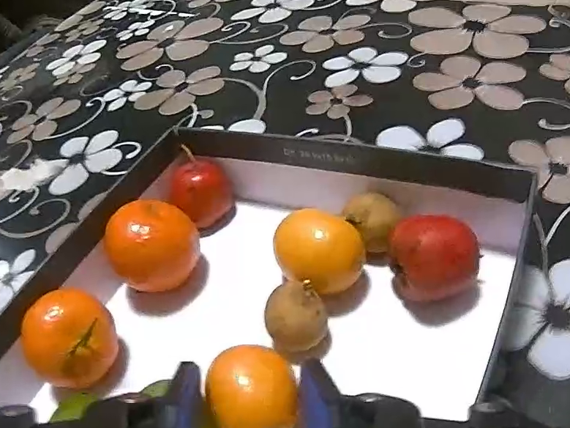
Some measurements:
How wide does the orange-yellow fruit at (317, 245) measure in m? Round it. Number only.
0.04

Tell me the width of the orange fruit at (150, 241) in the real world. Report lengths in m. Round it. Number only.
0.04

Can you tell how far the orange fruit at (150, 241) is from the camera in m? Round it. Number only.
0.22

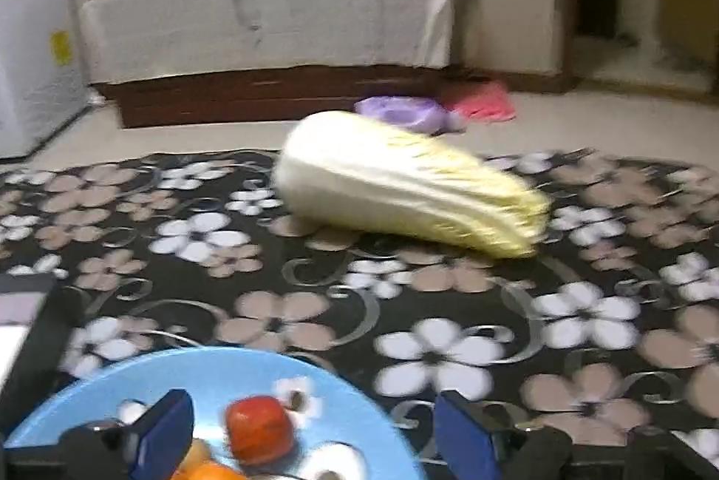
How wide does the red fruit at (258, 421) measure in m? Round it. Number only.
0.03

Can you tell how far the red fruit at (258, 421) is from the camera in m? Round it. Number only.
0.24

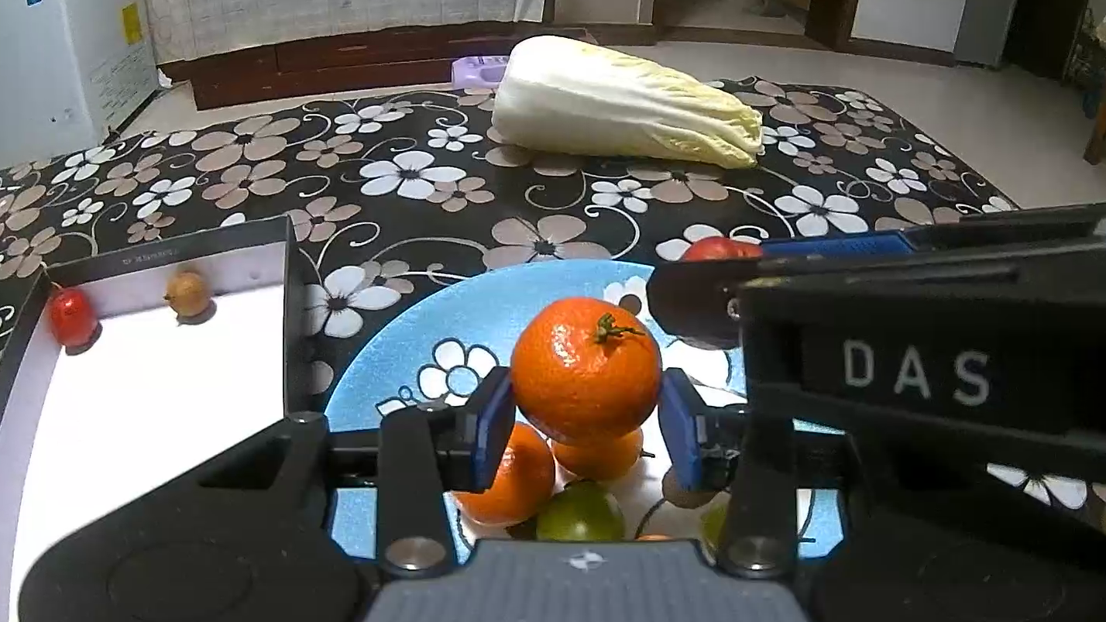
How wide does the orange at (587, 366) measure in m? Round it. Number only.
0.04

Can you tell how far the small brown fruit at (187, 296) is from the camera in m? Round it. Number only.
0.26

